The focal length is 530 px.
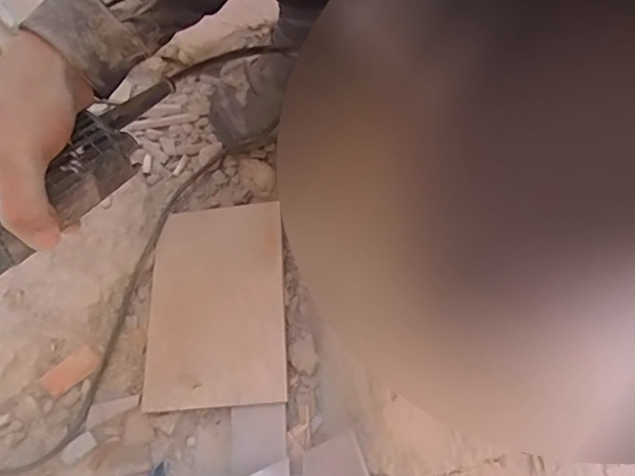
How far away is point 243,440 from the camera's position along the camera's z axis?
509 mm

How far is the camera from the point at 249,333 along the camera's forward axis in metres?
0.544

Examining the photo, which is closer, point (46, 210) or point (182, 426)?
point (46, 210)

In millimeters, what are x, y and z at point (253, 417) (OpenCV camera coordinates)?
(-62, 175, 515)

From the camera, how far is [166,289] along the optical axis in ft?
1.894

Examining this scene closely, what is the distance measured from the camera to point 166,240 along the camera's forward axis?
0.607 m

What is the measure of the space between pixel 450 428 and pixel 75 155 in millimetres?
379

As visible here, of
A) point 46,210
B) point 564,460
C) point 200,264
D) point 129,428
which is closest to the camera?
point 46,210

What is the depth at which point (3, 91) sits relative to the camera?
280mm

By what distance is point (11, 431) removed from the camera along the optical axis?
0.508 meters

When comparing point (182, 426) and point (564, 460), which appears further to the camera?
point (182, 426)

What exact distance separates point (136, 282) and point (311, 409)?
235 millimetres

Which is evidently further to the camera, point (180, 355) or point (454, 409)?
point (180, 355)

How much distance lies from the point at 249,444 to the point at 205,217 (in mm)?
261

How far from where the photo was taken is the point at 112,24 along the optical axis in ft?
1.024

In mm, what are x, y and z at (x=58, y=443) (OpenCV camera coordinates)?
(-250, 198, 511)

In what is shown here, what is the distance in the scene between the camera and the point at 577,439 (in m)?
0.473

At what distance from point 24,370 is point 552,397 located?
510 mm

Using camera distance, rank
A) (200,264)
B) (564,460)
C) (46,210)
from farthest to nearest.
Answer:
(200,264)
(564,460)
(46,210)

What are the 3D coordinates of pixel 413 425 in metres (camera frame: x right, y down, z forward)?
(0.086, 0.168, 0.474)

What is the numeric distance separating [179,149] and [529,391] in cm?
48.8

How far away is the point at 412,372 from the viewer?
0.491 m

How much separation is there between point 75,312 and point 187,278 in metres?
0.120
